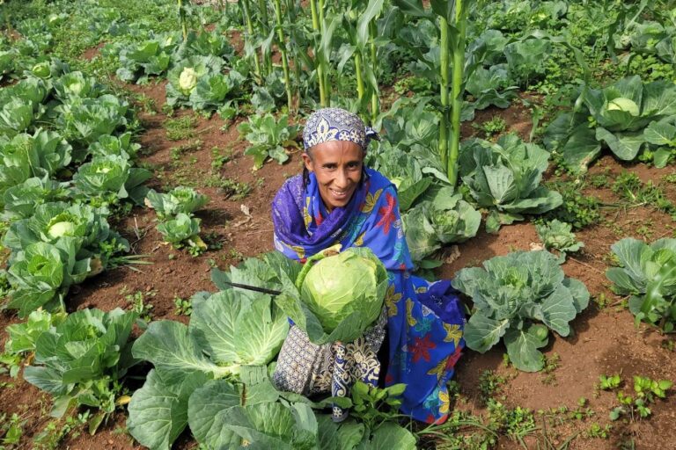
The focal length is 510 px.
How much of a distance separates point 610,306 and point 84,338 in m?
3.08

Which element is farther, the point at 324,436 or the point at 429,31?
the point at 429,31

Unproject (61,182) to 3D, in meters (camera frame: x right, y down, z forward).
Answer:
(-2.71, -0.42, 4.99)

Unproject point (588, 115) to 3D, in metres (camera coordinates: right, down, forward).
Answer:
(2.14, -0.94, 4.35)

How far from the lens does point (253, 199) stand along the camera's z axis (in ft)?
15.8

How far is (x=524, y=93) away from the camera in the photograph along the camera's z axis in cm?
532

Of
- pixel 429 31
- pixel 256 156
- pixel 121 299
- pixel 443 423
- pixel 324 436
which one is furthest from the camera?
pixel 429 31

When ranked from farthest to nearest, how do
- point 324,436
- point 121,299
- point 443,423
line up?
point 121,299 → point 443,423 → point 324,436

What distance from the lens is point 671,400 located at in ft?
8.30

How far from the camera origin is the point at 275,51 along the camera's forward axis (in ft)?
24.5

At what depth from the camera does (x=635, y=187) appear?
3.95m

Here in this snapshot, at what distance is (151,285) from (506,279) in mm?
2486

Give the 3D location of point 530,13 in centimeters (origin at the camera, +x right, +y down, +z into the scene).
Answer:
(245, -270, 648)

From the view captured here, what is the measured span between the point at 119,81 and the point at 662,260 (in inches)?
295

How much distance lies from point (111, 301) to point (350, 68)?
13.2ft

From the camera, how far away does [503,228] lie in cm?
386

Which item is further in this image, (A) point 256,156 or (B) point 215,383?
(A) point 256,156

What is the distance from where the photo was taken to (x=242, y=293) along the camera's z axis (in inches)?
110

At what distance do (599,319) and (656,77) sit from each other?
10.5 ft

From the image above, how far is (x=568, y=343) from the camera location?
2.90 m

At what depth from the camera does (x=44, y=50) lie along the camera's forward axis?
32.3 ft

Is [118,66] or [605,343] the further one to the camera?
[118,66]

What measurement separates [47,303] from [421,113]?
3161 millimetres
